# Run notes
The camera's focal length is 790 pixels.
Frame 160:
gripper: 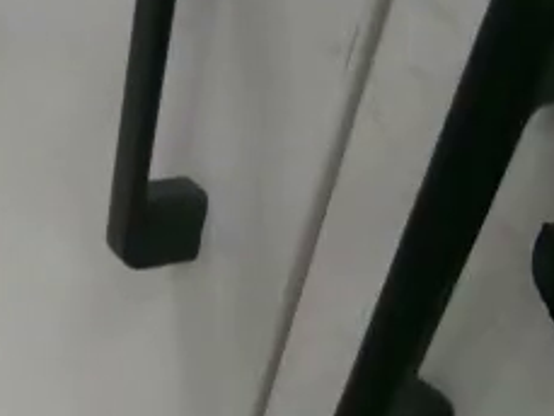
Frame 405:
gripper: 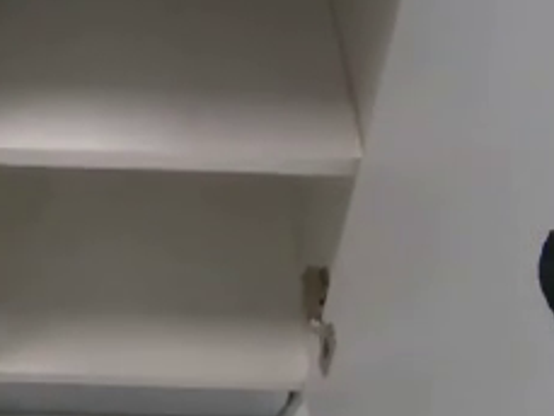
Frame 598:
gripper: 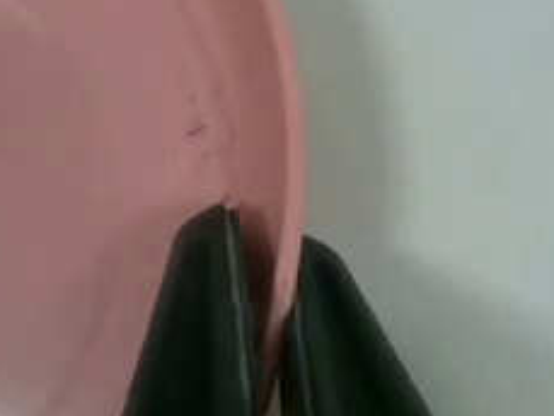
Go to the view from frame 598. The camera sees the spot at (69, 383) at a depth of 13.2 cm.
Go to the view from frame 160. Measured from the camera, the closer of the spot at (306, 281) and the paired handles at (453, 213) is the paired handles at (453, 213).
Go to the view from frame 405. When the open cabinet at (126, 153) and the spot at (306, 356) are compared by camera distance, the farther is the spot at (306, 356).
